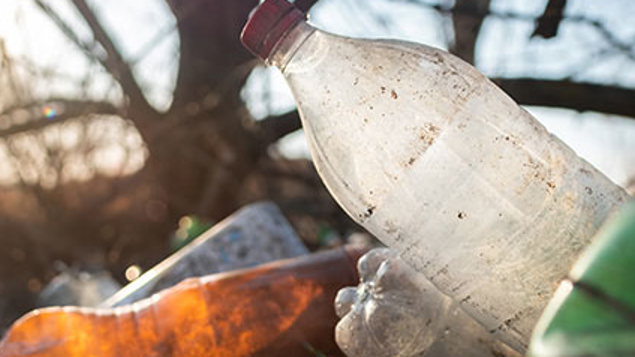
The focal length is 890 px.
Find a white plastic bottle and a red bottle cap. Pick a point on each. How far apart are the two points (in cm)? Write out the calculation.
White plastic bottle: at (441, 165), depth ≈ 47.8 cm
Red bottle cap: at (270, 24), depth ≈ 45.5 cm
Difference in the image plane ≈ 11.5 cm
Depth difference = 47.8 - 45.5 = 2.3 cm
Straight-line distance = √(difference in the image plane² + depth difference²) = √(11.5² + 2.3²) = 11.7 cm
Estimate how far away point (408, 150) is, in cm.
48.3
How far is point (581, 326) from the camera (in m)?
0.286
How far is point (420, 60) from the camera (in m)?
0.496
